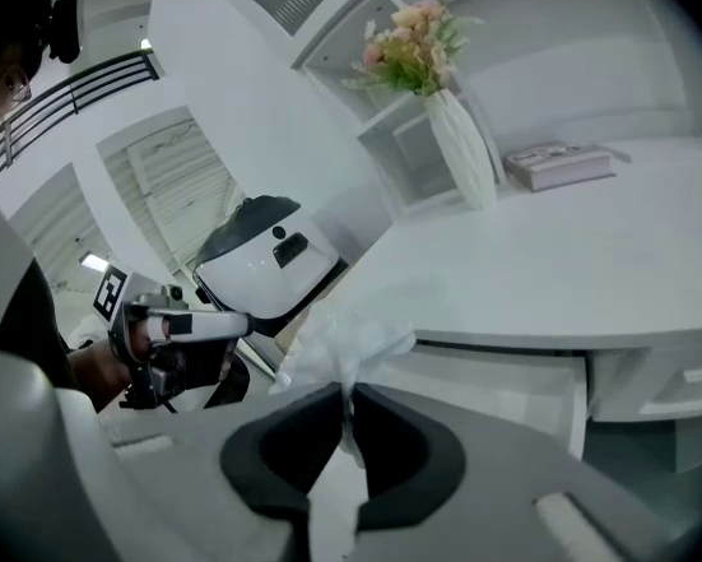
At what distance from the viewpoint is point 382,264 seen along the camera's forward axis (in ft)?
1.151

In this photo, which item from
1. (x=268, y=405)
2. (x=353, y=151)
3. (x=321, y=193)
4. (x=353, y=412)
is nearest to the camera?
(x=268, y=405)

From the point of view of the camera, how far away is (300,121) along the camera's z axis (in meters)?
0.729

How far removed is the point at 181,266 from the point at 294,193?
20.840ft

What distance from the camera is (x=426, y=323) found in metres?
0.182

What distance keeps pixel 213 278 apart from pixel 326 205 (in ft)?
2.149

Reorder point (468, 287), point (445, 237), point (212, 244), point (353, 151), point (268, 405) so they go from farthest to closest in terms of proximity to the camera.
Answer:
point (353, 151) > point (212, 244) > point (445, 237) > point (468, 287) > point (268, 405)

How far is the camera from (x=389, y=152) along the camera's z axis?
0.529 metres

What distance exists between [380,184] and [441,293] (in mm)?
403

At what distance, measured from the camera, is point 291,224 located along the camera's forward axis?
75.9 centimetres

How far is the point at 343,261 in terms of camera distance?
964 millimetres

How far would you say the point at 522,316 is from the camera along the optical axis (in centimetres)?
12.4

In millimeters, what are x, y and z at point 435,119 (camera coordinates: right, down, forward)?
(142, -276, 257)

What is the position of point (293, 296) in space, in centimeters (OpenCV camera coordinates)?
(-22.0, 5.8, 71.7)

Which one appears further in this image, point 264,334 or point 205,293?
point 205,293

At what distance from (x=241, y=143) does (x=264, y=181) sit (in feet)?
1.002

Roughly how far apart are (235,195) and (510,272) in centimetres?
516.8

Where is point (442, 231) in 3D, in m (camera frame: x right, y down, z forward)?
(0.167, -0.091, 0.327)

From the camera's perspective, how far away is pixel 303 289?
74.5cm

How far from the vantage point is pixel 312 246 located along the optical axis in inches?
32.32

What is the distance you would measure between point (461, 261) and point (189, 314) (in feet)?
1.000

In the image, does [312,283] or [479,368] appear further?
[312,283]

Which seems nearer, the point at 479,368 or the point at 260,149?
the point at 479,368
